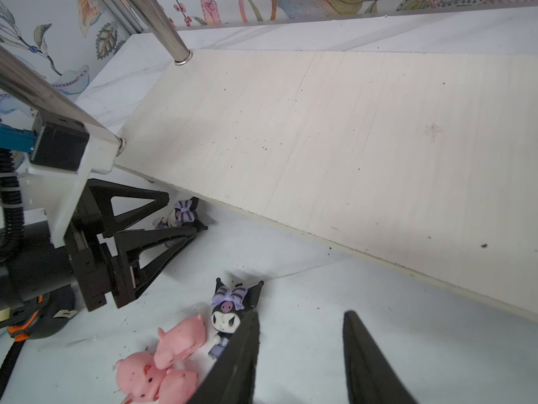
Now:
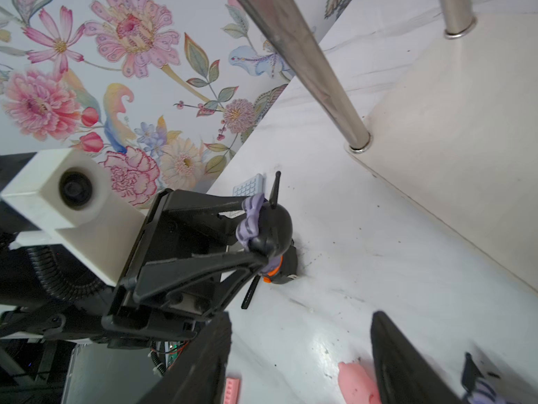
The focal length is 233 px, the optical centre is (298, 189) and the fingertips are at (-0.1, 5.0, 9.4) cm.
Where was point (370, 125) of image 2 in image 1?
[122, 133]
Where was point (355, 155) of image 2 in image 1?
[115, 158]
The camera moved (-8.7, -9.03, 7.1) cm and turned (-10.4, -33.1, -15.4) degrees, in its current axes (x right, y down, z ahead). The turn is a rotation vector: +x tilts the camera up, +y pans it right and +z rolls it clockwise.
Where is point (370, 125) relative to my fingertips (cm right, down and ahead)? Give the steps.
Match in image 1: (122, 133)
Lens distortion: small
Corrected for the turn = (122, 133) rotated by (10.4, 33.1, 15.4) degrees = (298, 78)
Disparity in x = 298 - 370 = -72 px
Pixels from centre = 298 - 298 = 0 px
Depth = (focal length * move right - pixels from centre * move ahead) / disparity = (233 * (-8.7) - 0 * 7.1) / (-72) = (-2027.1 - 0) / (-72) = -2027.1 / (-72) = 28.2 cm
Right of the camera: about 8.7 cm
Down from the camera: about -7.3 cm
From the fingertips = (right, down, depth) - fingertips = (8.7, -7.3, 28.2) - (-0.1, 5.0, 9.4) = (8.8, -12.3, 18.8) cm
Would the fingertips close on that exact spot? no
